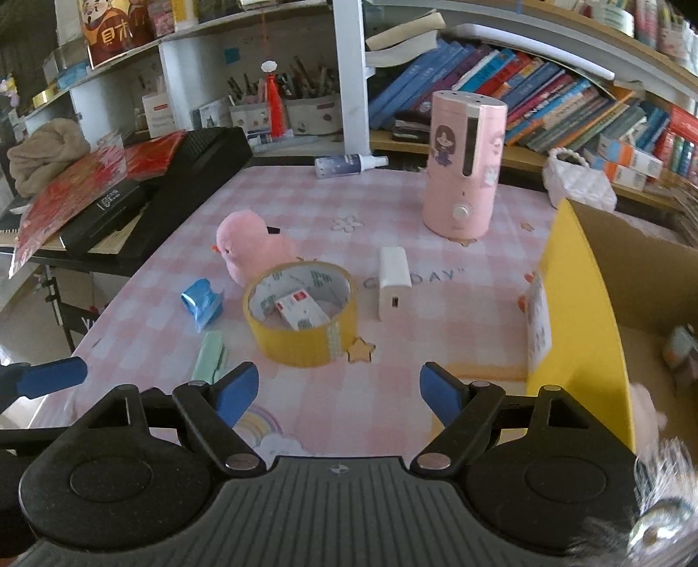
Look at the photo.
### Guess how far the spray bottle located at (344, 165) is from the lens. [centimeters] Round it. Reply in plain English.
The spray bottle located at (344, 165) sits 49 centimeters from the camera.

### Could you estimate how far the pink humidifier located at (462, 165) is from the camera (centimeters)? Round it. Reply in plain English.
Measured from the camera, the pink humidifier located at (462, 165) is 30 centimeters away.

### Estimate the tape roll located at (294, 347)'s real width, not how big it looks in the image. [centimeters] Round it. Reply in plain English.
From the image, the width of the tape roll located at (294, 347) is estimated at 8 centimeters.

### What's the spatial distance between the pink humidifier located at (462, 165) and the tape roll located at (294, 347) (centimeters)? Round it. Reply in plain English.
The pink humidifier located at (462, 165) and the tape roll located at (294, 347) are 24 centimeters apart.

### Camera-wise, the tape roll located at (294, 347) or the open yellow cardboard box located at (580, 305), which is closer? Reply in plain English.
Looking at the tape roll located at (294, 347) and the open yellow cardboard box located at (580, 305), what sits nearer the lens is the open yellow cardboard box.

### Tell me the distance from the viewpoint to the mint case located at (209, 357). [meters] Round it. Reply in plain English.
Along the camera's viewing axis, the mint case located at (209, 357) is 0.23 meters out.

